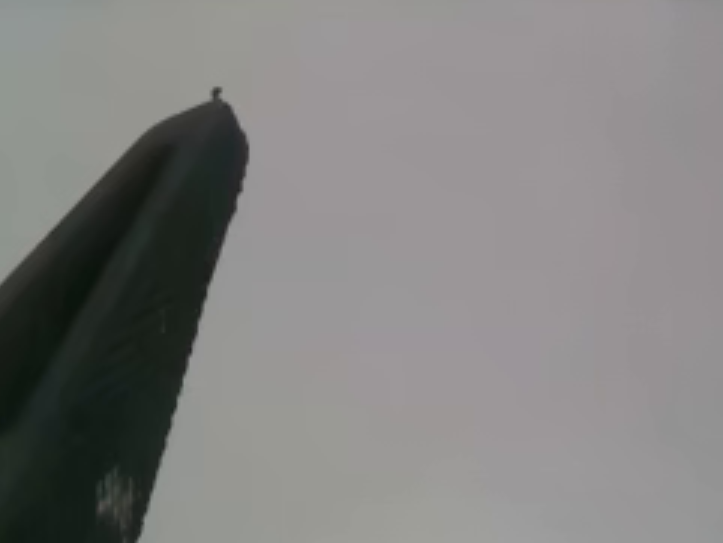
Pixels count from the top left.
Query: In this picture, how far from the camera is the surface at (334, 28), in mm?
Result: about 443mm
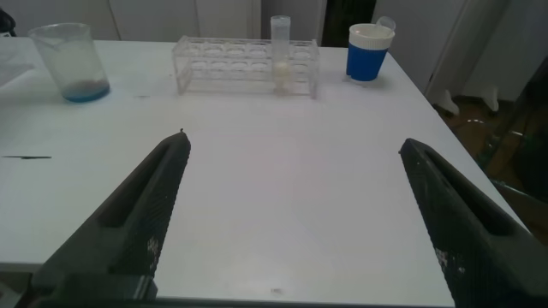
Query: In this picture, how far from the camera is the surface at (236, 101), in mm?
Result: about 465mm
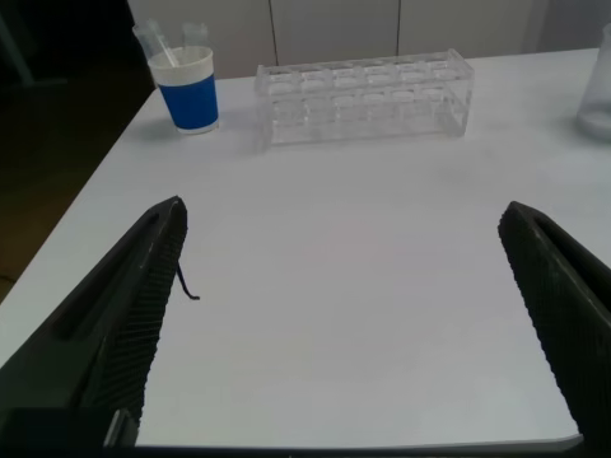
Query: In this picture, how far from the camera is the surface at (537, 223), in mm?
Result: about 104mm
